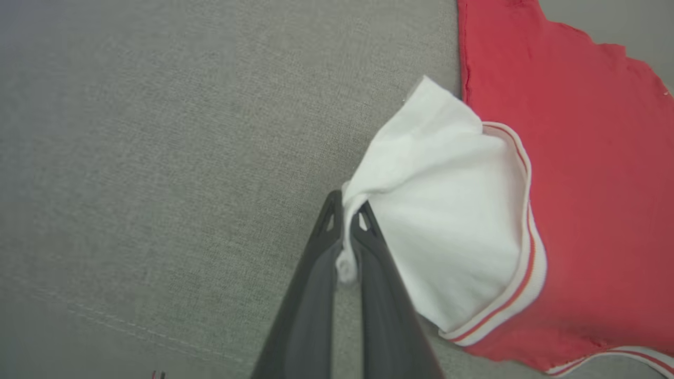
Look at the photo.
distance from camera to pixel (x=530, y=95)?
About 24.0 cm.
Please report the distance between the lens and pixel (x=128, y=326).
Depth: 14.1 cm.
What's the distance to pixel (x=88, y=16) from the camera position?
20.6 cm, roughly.
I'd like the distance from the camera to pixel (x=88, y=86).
Estimated at 17.6 cm.
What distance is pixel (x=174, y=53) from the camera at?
I'd say 19.6 cm.
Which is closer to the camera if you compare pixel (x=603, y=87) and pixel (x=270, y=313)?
Looks like pixel (x=270, y=313).
